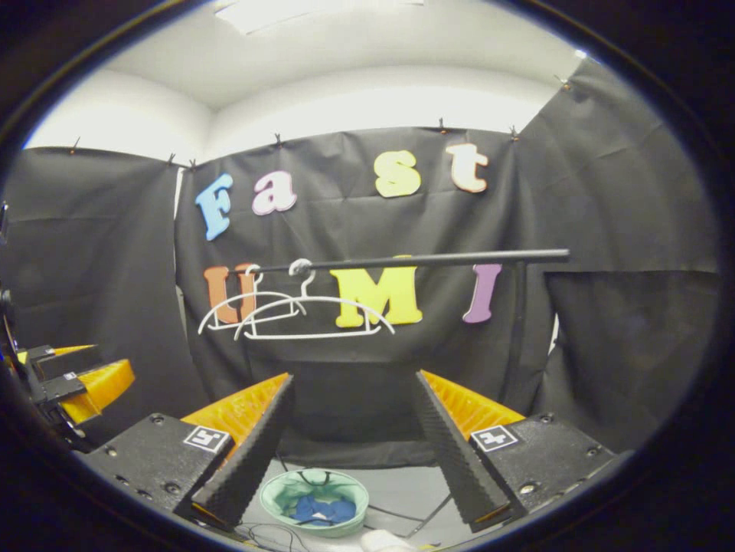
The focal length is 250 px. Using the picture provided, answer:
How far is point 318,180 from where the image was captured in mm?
975

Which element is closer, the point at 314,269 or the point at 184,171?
the point at 314,269

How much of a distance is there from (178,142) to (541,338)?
9.170 ft

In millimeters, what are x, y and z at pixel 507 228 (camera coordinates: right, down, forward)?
(596, -231, 893)

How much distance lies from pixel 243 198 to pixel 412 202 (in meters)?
0.763

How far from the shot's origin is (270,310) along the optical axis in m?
0.917

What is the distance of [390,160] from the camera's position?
0.956 m

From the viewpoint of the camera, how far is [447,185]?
3.042 ft

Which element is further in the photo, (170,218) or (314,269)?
(170,218)

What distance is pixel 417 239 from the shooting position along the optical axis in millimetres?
935

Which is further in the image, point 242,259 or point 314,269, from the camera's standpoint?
point 242,259

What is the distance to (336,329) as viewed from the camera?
0.915m

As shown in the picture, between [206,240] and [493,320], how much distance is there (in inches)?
53.67

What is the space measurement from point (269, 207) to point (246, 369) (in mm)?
833

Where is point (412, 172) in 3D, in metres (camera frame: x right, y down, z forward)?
(0.197, -0.498, 0.948)

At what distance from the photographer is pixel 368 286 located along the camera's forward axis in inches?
36.05

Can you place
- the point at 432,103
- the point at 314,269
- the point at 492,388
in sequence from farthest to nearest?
the point at 432,103 → the point at 492,388 → the point at 314,269

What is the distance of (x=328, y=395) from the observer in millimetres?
895

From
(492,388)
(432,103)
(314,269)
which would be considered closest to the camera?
(314,269)

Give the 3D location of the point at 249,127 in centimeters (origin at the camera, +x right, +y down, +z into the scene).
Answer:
(-89.4, -133.6, 141.6)

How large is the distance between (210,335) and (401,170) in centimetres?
121.4

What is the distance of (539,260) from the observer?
23.1cm

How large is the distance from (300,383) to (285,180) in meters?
1.006
